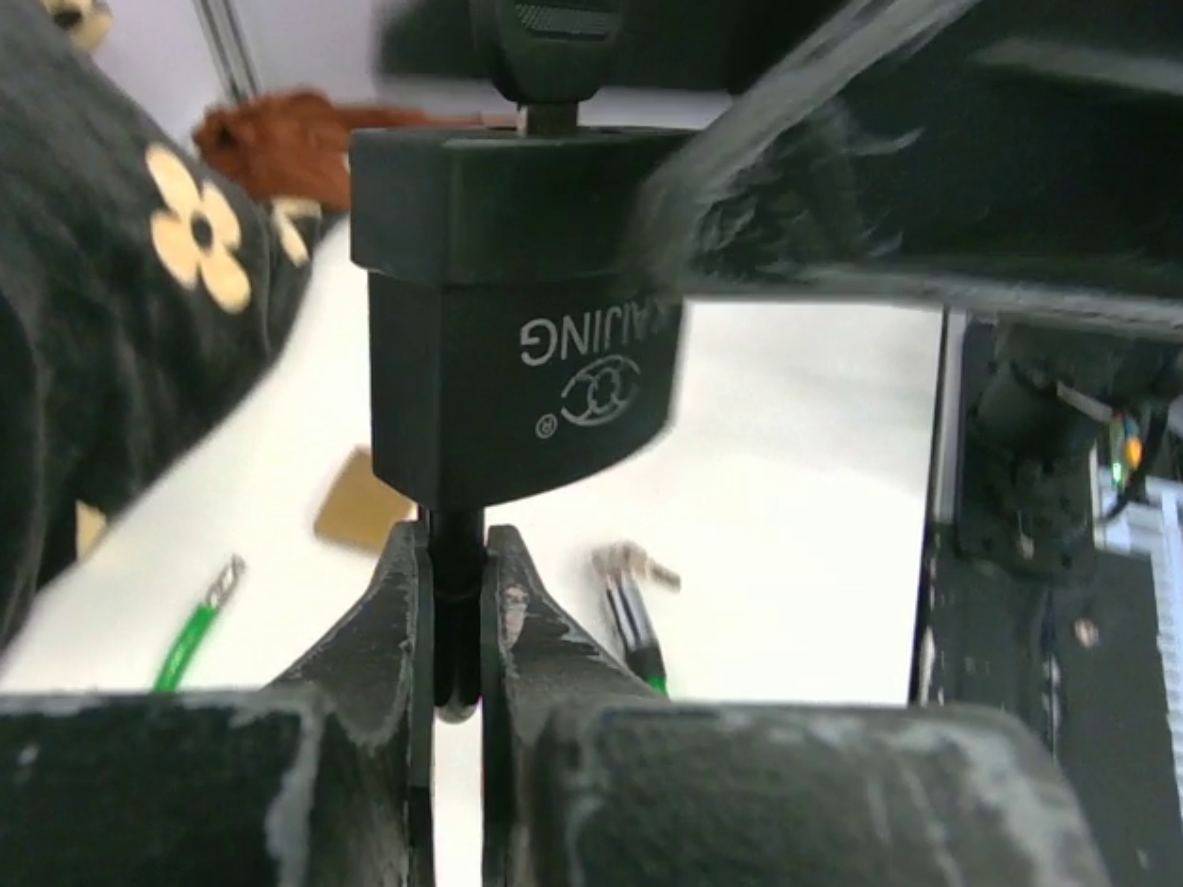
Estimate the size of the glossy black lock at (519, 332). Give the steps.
Actual size ≈ 4.6 cm
Opposite edges: (519, 136), (519, 498)
Size in pixels = 498 - 136 = 362 px
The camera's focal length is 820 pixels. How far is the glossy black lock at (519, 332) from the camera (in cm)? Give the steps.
Depth = focal length × actual size / size in pixels = 820 × 4.6 / 362 = 10.4 cm
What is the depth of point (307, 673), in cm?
8.3
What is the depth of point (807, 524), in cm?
49.2
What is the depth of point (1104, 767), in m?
0.391
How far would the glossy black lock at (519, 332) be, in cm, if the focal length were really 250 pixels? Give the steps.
Depth = focal length × actual size / size in pixels = 250 × 4.6 / 362 = 3.2 cm
